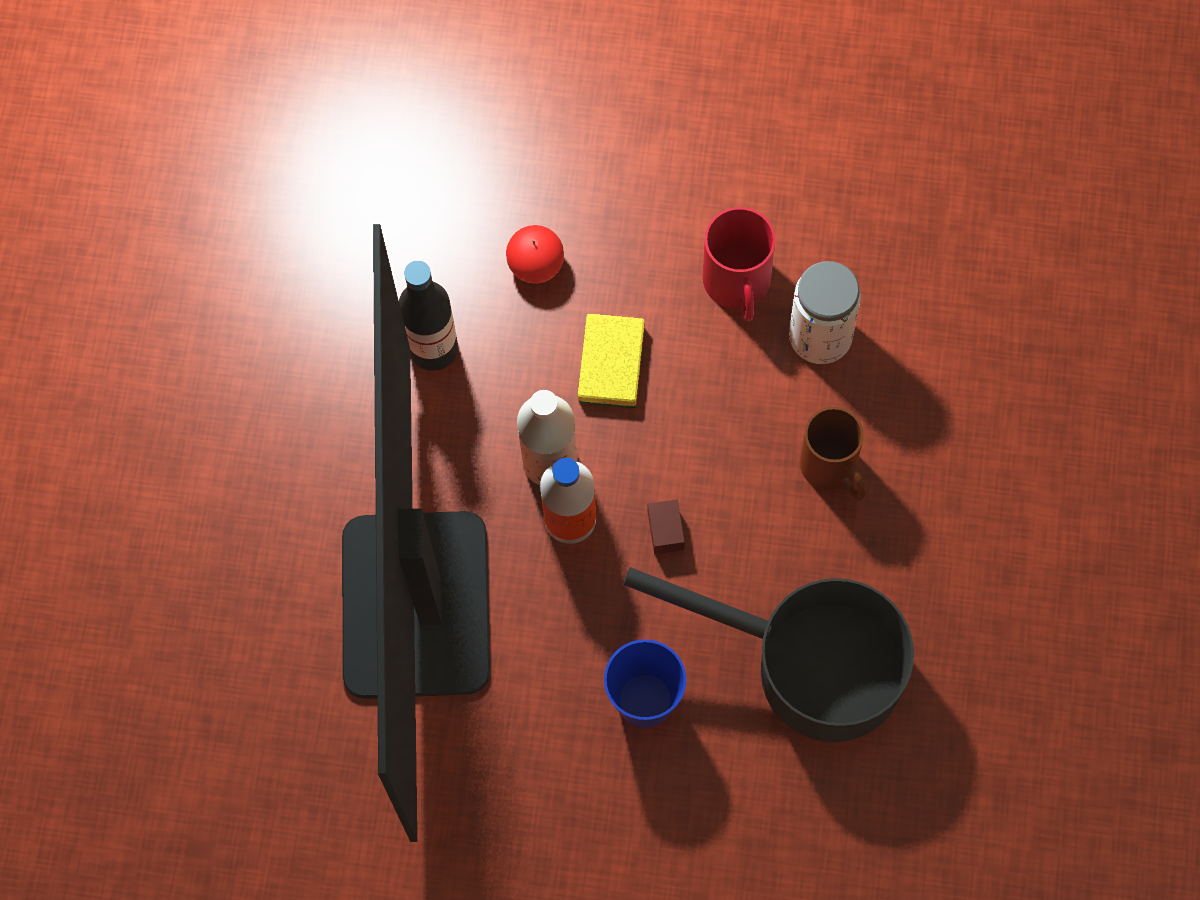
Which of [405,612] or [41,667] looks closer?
[405,612]

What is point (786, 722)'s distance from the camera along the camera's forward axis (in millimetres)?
2922

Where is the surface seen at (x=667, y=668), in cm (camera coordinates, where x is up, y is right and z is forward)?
(-24.8, 7.7, 290.5)

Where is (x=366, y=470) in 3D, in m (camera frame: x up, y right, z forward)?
(-0.024, -0.278, 3.042)

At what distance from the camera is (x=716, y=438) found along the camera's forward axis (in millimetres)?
3048

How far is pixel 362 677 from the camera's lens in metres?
2.949

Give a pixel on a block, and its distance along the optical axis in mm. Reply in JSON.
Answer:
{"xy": [665, 526], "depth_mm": 2980}

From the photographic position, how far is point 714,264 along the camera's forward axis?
3005 mm

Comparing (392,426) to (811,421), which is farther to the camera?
(811,421)

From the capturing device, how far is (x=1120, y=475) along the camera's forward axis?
3.024 metres

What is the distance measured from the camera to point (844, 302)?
2.942 metres

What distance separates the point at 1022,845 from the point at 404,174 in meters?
1.102

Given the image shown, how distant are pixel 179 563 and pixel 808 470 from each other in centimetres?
74.6

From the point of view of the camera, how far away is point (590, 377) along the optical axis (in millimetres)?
3049

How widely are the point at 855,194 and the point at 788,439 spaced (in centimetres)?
33.1

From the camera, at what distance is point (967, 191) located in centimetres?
314.7

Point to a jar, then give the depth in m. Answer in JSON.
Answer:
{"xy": [824, 312], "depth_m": 2.939}

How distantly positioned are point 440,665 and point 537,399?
1.118 ft
